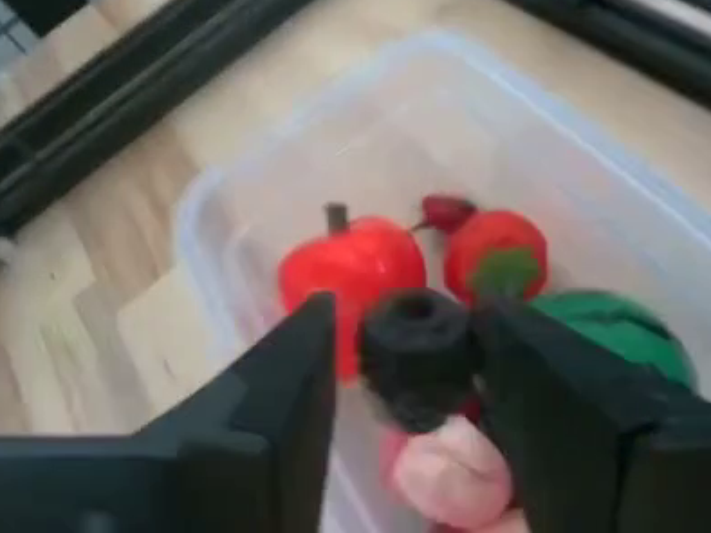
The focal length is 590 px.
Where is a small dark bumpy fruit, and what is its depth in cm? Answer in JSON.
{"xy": [415, 342], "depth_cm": 10.5}
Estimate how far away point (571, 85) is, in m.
0.275
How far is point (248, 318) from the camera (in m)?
0.183
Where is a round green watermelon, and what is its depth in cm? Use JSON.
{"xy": [600, 315], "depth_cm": 16.5}
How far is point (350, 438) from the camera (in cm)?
22.1
